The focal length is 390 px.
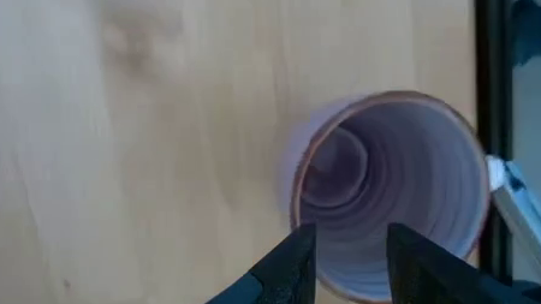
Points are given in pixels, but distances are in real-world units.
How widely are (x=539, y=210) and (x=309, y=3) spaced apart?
211 millimetres

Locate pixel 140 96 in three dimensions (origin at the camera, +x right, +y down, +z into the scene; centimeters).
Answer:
(-7.3, -3.1, 23.0)

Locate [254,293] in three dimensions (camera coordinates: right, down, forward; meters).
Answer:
(-0.003, 0.024, 0.065)

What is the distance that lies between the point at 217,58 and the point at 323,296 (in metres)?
0.17

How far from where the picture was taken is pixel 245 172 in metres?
0.24

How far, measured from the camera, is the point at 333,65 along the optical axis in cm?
24.8

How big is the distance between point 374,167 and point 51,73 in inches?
7.22

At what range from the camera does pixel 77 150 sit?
0.23m

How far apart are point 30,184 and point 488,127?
0.29m

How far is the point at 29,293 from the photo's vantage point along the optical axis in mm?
230

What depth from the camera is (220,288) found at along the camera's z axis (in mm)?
250

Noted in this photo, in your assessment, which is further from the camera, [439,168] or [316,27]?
[316,27]

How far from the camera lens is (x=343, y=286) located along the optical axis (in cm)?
14.9

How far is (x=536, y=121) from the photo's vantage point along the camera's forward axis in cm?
28.4

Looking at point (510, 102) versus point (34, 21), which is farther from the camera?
point (510, 102)

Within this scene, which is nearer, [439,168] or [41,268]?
[439,168]

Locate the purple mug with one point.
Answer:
(424,178)

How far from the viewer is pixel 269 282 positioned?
0.225 ft
